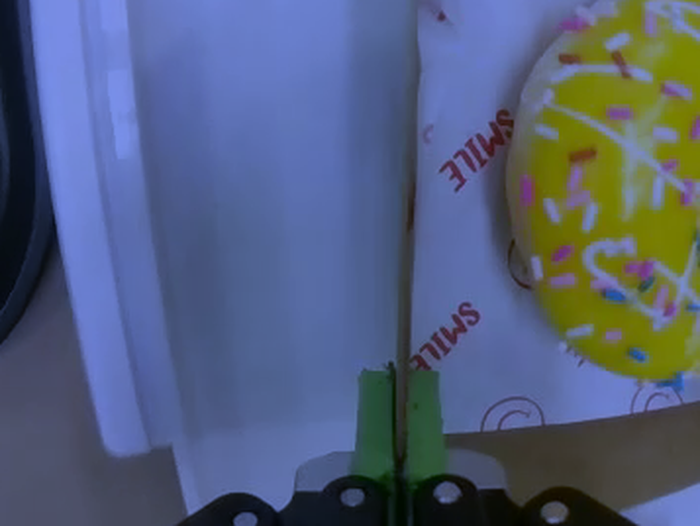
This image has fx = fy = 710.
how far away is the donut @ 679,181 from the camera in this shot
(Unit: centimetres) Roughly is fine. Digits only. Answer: 13
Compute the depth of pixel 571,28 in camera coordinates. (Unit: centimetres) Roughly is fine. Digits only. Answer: 13
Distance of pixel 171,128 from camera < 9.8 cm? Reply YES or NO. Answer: NO.
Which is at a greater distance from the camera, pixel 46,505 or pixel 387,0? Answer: pixel 46,505
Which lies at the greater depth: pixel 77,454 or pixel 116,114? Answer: pixel 77,454
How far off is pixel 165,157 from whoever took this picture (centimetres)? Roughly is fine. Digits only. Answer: 15
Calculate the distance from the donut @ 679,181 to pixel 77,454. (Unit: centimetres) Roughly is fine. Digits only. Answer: 17
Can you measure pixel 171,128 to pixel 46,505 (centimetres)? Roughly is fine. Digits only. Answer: 12
